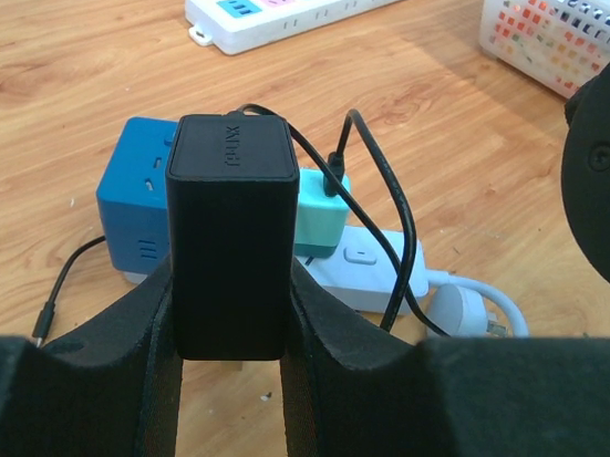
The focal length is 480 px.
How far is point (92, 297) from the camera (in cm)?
27.5
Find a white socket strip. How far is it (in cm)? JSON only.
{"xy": [254, 9], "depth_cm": 44.8}
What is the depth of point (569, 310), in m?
0.299
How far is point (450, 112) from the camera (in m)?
0.422
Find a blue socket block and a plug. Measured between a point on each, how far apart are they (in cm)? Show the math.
Blue socket block: pixel (130, 194), depth: about 21.5 cm
Plug: pixel (458, 313), depth: about 25.5 cm
Difference in the image plane: about 17.9 cm
Depth difference = 25.5 - 21.5 = 4.0 cm
Straight-line distance = sqrt(difference in the image plane^2 + depth difference^2) = sqrt(17.9^2 + 4.0^2) = 18.3 cm
